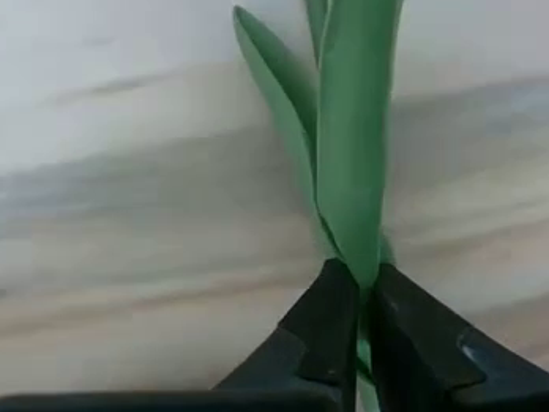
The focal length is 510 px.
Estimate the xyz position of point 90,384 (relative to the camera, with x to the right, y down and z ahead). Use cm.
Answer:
(-4.7, 4.6, 13.6)

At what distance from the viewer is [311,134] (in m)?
0.116

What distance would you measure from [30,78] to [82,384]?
77 millimetres

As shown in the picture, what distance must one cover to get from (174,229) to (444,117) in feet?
0.226

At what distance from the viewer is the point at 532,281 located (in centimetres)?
12.6

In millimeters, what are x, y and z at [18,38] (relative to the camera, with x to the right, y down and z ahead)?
(-55, -36, 114)

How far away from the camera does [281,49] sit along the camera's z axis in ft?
0.368

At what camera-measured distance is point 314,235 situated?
124 millimetres

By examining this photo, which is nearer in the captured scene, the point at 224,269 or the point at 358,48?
the point at 358,48

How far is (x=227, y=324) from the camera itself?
131 mm

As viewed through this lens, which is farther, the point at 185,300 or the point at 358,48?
the point at 185,300

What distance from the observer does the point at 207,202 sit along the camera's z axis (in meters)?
0.122

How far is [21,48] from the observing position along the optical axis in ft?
0.375

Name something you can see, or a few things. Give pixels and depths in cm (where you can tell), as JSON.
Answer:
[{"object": "dark-budded flower", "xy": [355, 84], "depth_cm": 10.6}, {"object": "stem", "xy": [351, 245]}]

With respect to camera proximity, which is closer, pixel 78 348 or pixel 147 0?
pixel 147 0

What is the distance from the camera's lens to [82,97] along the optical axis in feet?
0.383

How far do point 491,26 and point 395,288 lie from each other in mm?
64

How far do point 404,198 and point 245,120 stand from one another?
0.042m
